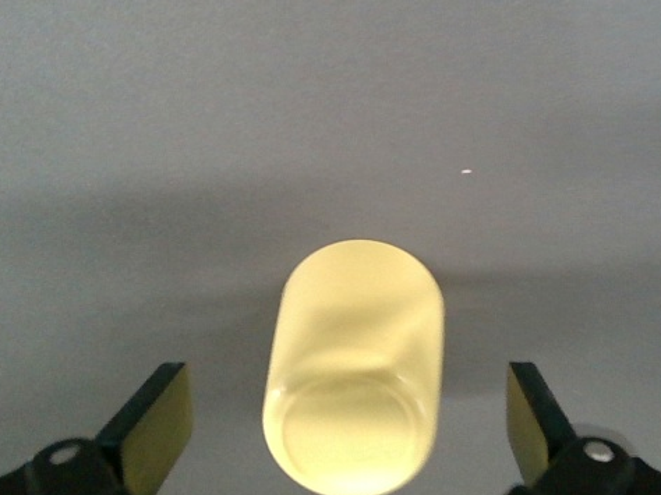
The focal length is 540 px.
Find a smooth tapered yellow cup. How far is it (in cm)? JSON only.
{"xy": [352, 395], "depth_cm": 17.1}
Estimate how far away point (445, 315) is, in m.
0.258
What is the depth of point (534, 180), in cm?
24.1
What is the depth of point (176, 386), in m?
0.143
